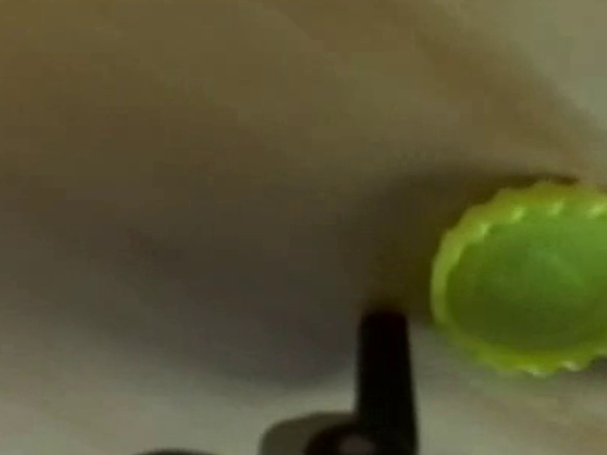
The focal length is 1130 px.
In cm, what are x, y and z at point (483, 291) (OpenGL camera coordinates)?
(2.5, -0.9, -15.5)

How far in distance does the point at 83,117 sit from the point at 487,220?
0.054 metres

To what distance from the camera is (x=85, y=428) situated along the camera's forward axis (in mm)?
181

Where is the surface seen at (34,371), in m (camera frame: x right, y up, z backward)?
(-0.041, -0.022, -0.173)

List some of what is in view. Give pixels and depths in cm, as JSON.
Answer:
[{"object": "yellow disc", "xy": [546, 280], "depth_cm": 15.4}]

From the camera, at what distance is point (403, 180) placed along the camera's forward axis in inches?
5.90

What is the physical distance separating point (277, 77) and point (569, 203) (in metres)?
0.042

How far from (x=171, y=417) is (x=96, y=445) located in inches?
0.56

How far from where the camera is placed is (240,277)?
0.161 meters

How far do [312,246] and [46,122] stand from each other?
1.55 inches

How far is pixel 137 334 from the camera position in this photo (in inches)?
6.62

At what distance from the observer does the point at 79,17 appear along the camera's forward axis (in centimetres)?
13.6

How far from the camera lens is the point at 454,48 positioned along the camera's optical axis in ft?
0.451

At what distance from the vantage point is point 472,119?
0.472ft

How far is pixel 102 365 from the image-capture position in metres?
0.172
